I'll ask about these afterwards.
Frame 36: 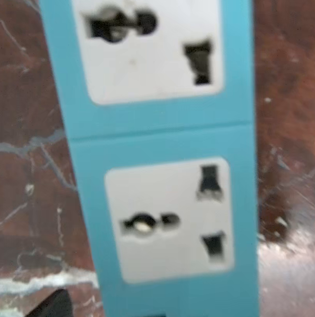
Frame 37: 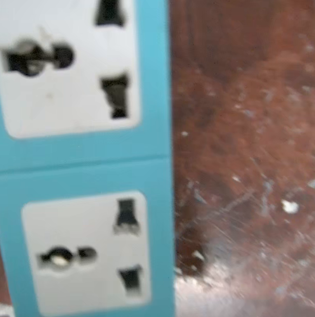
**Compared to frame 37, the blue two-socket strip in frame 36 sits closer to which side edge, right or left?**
Right

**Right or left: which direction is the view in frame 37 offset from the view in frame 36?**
Right

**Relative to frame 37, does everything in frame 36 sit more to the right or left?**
Right

